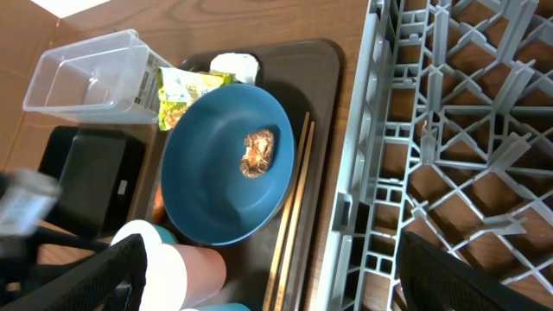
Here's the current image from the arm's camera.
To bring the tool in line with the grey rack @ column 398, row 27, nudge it right.
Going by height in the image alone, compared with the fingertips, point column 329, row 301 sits lower.
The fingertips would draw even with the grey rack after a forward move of 27.5 centimeters.
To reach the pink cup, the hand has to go left.
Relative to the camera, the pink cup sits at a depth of 28.5 centimeters.
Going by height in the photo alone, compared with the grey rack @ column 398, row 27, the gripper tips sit lower.
